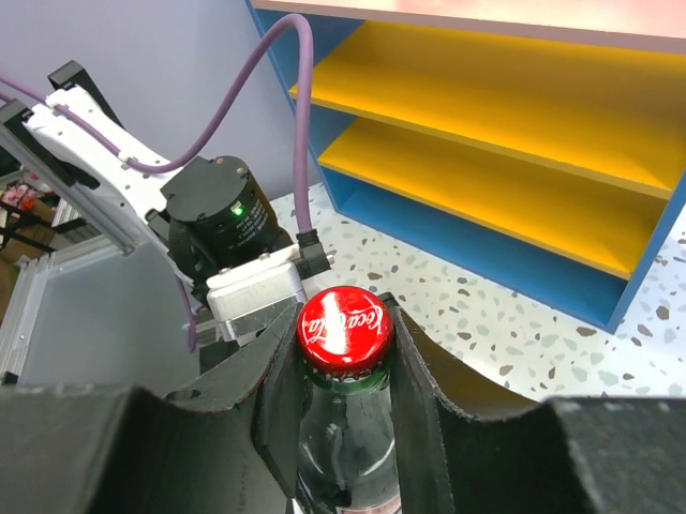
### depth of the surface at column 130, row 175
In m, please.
0.364

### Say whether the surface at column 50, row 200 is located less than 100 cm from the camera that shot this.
No

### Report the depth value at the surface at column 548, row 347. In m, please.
0.580

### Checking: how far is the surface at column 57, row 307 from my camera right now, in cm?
88.7

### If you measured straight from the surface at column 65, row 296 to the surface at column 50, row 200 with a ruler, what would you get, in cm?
196.4

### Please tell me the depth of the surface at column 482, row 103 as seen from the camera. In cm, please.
48.6

